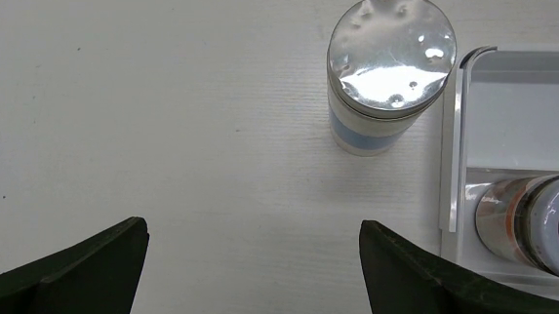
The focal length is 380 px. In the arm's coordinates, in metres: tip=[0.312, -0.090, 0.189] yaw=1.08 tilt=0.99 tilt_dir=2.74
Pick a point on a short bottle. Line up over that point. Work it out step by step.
Short bottle: at (529, 217)
Where the gripper would land: (289, 224)
Gap right in the picture ~ 0.142 m
Gap up in the picture ~ 0.003 m
Picture right, in the arm's axes = (cos(yaw), sin(yaw)) = (cos(1.08), sin(1.08)) = (0.471, 0.882)
Picture up, in the arm's axes = (-sin(yaw), cos(yaw)) = (-0.882, 0.471)
Move = gap right * picture right + gap up * picture up = 0.142 * (0.471, 0.882) + 0.003 * (-0.882, 0.471) = (0.064, 0.127) m
New position = tip + move = (0.312, -0.090) + (0.064, 0.127) = (0.376, 0.037) m
Distance to move = sqrt(0.064**2 + 0.127**2) = 0.142 m
Lined up to begin with (within 0.02 m)? 0.142 >= 0.02, so no
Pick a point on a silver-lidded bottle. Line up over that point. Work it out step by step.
Silver-lidded bottle: at (392, 47)
Where the gripper would land: (289, 224)
Gap right in the picture ~ 0.060 m
Gap up in the picture ~ 0.080 m
Picture right, in the arm's axes = (cos(yaw), sin(yaw)) = (cos(1.08), sin(1.08)) = (0.471, 0.882)
Picture up, in the arm's axes = (-sin(yaw), cos(yaw)) = (-0.882, 0.471)
Move = gap right * picture right + gap up * picture up = 0.060 * (0.471, 0.882) + 0.080 * (-0.882, 0.471) = (-0.042, 0.091) m
New position = tip + move = (0.312, -0.090) + (-0.042, 0.091) = (0.270, 0.001) m
Distance to move = sqrt((-0.042)**2 + 0.091**2) = 0.100 m
Lined up to begin with (within 0.02 m)? 0.100 >= 0.02, so no
